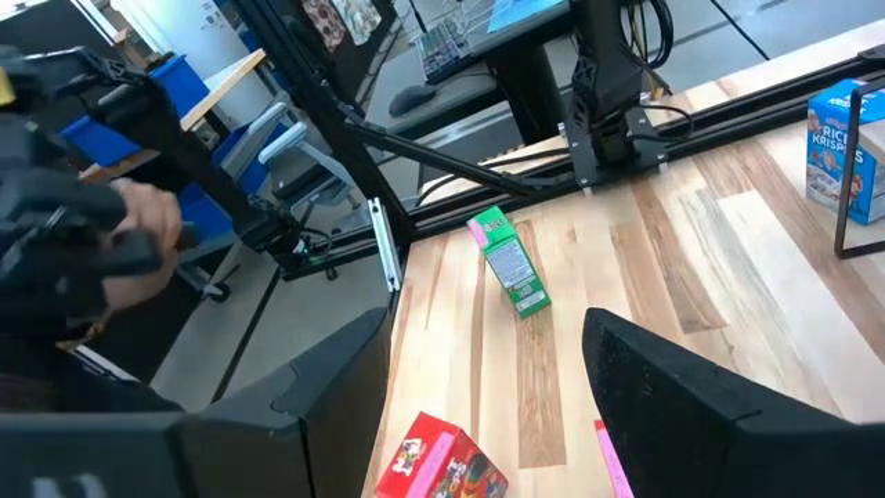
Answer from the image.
Which way does the red box at (x=440, y=468) need to move relative to the camera to reach the green cereal box at (x=492, y=230), farther or closer?
farther
Moving the red box at (x=440, y=468) toward the blue box at (x=827, y=105): up or down, as seen in the picture?
up
Is the width of the green cereal box at (x=492, y=230) over 8 cm? True or false?
false
Image-space vertical direction needed to move the green cereal box at (x=492, y=230) onto the blue box at (x=827, y=105): up or down?
up
hey, quick one: which side does the blue box at (x=827, y=105) need to scoot toward to be centred horizontally in the picture?
left
For the blue box at (x=827, y=105) to end up at the green cereal box at (x=492, y=230), does it shift right or left?
left
